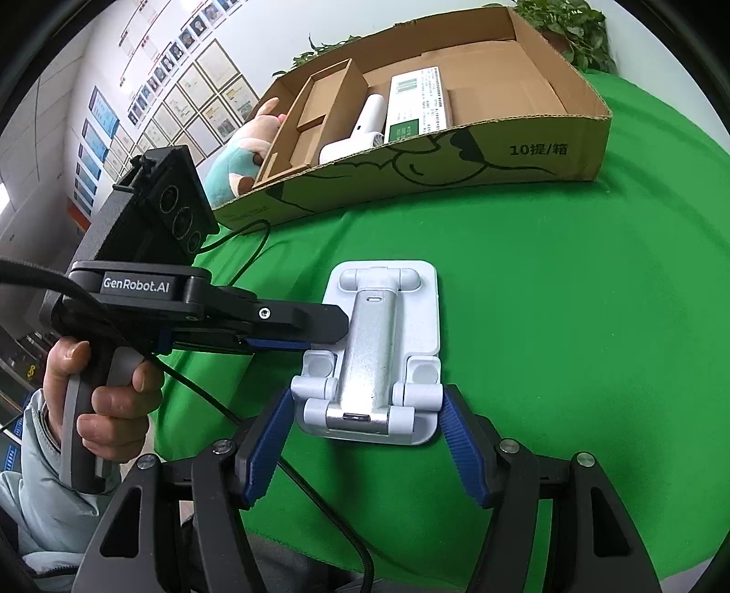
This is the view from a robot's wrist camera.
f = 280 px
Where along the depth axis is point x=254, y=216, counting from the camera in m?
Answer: 0.326 meters
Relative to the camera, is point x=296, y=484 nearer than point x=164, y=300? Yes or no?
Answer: no
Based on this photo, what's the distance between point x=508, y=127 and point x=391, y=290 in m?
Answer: 0.154 meters
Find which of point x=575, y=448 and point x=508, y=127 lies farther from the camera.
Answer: point x=508, y=127
